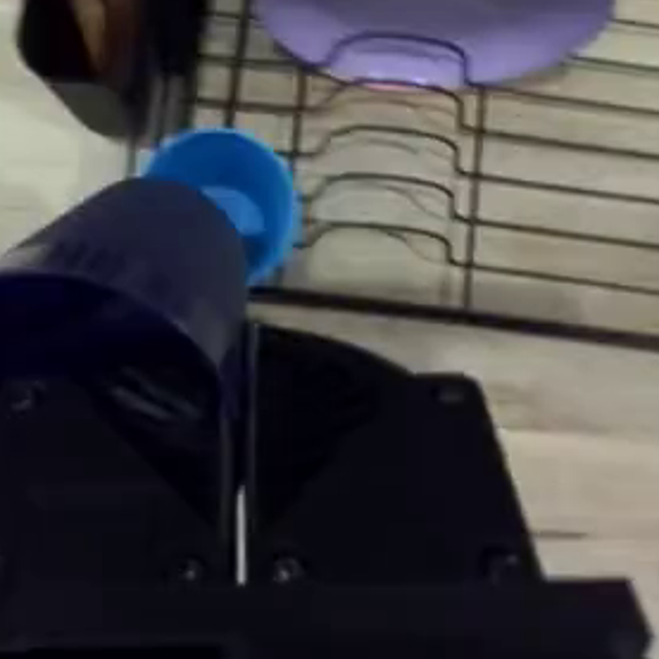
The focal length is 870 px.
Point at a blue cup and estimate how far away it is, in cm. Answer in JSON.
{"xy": [220, 160], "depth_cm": 43.1}
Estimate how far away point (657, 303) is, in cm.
51.9
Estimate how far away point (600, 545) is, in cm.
50.0
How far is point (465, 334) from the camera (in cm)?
51.4
